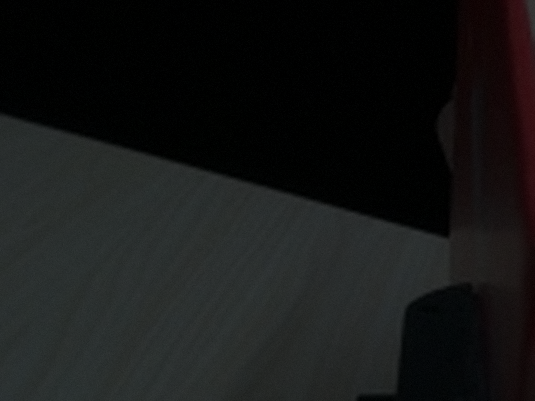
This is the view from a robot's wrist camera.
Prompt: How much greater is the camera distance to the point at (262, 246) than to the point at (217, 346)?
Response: roughly 3.7 inches

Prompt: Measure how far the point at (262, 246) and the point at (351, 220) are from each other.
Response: roughly 3.1 inches

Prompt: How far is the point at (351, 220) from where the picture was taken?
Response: roughly 23.3 inches

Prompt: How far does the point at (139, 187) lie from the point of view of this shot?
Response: roughly 23.6 inches

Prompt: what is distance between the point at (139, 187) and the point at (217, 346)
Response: roughly 7.2 inches

